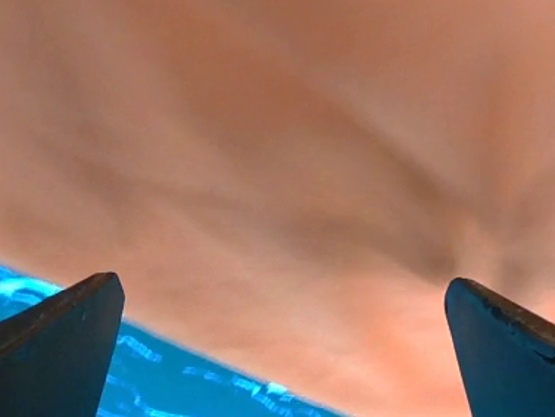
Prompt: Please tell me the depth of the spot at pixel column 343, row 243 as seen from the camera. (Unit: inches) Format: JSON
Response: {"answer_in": 6.1}

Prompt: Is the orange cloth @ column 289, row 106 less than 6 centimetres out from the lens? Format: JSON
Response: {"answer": false}

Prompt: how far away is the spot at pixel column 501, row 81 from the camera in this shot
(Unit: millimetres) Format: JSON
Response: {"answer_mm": 110}

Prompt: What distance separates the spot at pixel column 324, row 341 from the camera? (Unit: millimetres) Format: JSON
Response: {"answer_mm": 190}

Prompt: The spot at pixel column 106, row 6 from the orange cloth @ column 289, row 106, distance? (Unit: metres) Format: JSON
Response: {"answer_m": 0.041}

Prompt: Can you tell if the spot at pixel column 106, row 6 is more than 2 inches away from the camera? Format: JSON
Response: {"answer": true}

